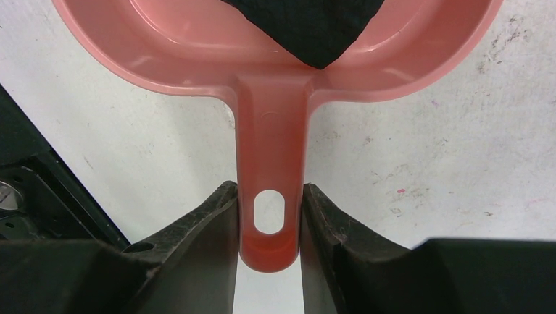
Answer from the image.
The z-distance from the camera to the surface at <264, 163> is 0.12 meters.
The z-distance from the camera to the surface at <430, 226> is 0.24 meters.
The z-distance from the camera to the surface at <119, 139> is 0.19 meters.
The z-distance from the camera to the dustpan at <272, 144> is 0.12 meters.
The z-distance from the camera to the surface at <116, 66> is 0.10 meters.
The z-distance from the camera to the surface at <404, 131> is 0.19 meters.
